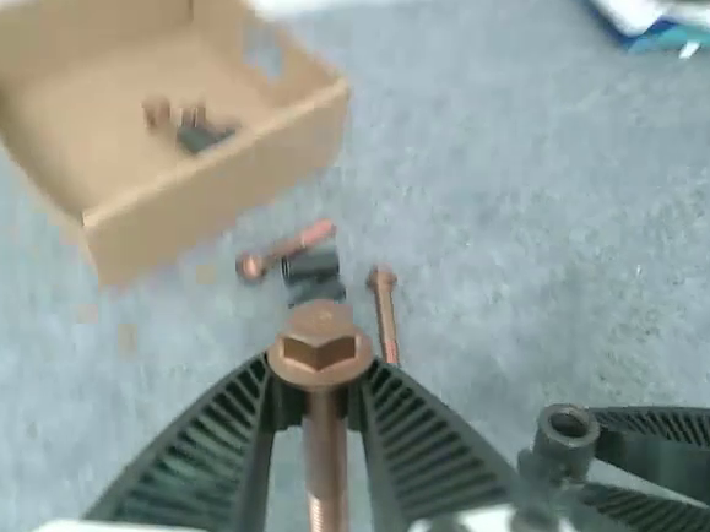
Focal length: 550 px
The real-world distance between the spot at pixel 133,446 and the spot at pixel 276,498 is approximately 0.08 metres.
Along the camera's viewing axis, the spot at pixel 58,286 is 0.33 metres out.
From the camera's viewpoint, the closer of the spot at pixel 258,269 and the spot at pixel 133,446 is the spot at pixel 133,446.
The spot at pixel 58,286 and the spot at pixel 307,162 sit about 0.18 metres from each other.
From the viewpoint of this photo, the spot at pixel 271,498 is 0.29 metres away.
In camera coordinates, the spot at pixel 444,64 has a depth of 0.51 metres.
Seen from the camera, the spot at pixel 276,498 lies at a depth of 0.29 metres.
